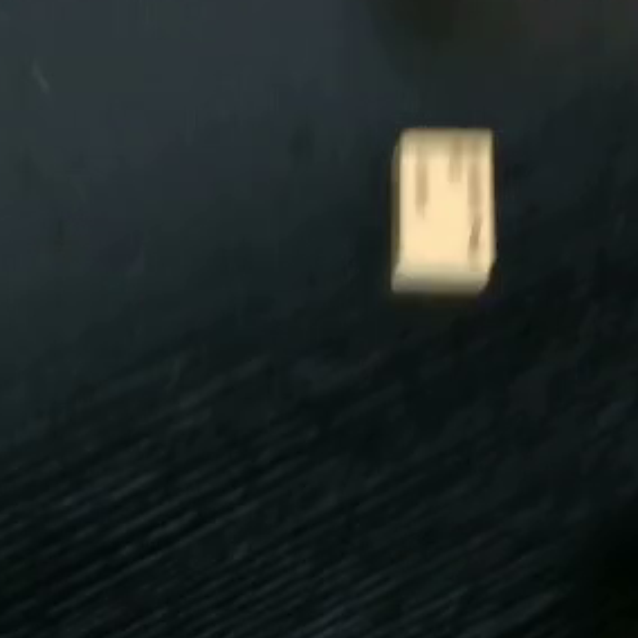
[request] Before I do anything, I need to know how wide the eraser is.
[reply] 1 in
